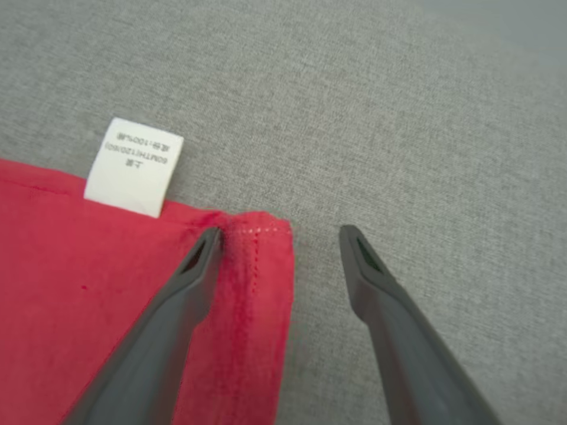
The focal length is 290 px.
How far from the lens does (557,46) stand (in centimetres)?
19.1

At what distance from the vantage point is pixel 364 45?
159 mm

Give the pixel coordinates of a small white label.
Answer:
(133, 167)

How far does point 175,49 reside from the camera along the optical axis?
0.443 feet

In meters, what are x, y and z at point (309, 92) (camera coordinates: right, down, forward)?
(0.013, -0.058, 0.140)

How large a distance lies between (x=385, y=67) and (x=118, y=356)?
0.556ft

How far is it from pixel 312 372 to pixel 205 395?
0.123 feet

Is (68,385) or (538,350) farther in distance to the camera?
(538,350)

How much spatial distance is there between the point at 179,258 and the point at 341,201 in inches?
2.71

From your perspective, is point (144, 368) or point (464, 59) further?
point (464, 59)

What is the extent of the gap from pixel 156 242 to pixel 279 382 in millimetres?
64

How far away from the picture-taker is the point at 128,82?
0.410 ft

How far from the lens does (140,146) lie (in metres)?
0.105

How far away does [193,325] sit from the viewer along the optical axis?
7.9cm

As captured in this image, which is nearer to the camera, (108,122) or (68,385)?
(68,385)

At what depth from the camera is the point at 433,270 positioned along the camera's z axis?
123 millimetres

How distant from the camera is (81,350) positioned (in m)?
0.090

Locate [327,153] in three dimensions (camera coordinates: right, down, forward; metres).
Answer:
(0.020, -0.026, 0.131)
